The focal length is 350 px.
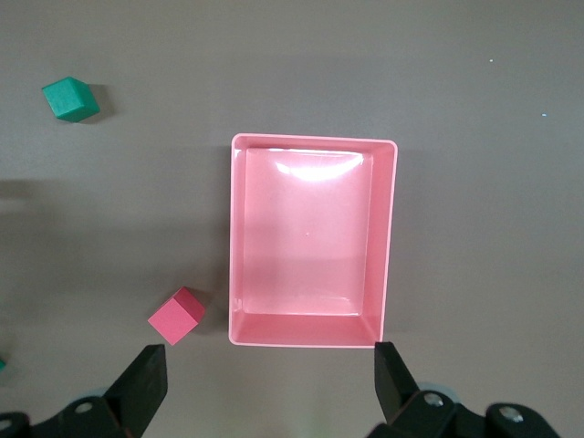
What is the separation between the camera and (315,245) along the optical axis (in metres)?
0.625

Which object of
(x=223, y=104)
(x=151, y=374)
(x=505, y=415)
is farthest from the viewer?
(x=223, y=104)

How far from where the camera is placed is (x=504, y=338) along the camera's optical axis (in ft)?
2.159

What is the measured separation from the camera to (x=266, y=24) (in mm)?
572

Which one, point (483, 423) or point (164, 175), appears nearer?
point (483, 423)

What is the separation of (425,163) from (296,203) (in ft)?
0.770

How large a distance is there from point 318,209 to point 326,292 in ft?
0.498

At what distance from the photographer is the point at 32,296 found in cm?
62.9

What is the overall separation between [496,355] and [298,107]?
587 millimetres

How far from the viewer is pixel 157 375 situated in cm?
13.9

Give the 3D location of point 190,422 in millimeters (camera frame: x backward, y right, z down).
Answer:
(-670, -199, 386)

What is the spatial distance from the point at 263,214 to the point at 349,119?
8.67 inches

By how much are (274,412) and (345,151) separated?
506 mm

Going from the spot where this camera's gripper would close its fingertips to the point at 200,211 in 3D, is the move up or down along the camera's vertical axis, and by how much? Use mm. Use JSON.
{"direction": "up", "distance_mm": 76}

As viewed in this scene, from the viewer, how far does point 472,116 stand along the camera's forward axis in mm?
600

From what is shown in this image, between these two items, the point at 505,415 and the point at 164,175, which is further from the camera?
the point at 164,175

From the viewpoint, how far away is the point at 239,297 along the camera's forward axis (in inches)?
24.01

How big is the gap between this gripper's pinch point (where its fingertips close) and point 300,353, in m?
0.525

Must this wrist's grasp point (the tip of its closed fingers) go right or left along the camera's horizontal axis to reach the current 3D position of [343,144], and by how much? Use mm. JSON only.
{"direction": "right", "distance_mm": 87}

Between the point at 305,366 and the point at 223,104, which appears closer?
the point at 223,104

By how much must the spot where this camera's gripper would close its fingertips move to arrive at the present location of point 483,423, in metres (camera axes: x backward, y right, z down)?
(0.065, 0.064, -0.002)

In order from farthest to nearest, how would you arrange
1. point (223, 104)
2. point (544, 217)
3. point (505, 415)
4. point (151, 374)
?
point (544, 217) > point (223, 104) > point (151, 374) > point (505, 415)

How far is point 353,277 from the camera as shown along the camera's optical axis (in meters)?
0.635

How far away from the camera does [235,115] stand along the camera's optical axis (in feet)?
1.942

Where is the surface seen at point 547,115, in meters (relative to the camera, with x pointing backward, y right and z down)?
(-0.601, 0.436, -0.181)

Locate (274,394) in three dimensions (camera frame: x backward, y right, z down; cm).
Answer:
(-66.5, -3.8, 33.0)

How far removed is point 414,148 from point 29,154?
65.6 cm
